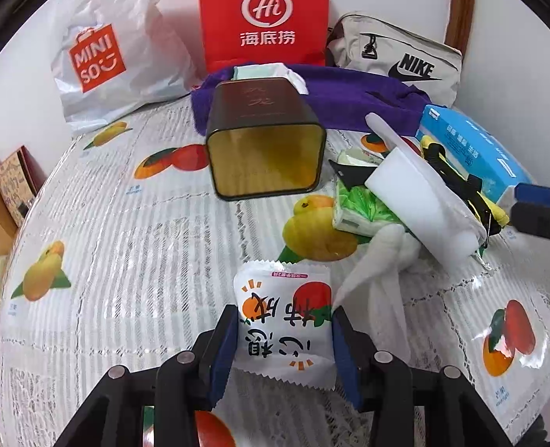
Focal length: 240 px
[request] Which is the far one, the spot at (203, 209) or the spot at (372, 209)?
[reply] the spot at (203, 209)
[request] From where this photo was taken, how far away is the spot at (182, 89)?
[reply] 13.6 inches
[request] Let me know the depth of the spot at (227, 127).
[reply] 5.5 inches
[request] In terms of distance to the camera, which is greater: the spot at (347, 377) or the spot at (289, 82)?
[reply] the spot at (289, 82)
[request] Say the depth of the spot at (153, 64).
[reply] 10.8 inches
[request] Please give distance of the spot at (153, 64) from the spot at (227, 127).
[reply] 11.0 inches
